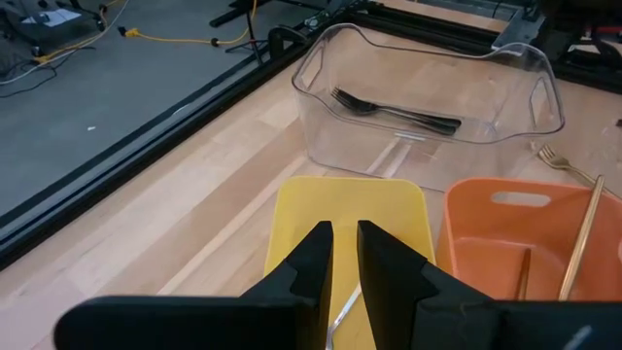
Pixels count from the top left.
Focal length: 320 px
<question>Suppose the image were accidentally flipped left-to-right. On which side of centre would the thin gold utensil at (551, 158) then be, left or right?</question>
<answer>left</answer>
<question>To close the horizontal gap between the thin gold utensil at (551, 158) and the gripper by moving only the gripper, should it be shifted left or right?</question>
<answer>right</answer>
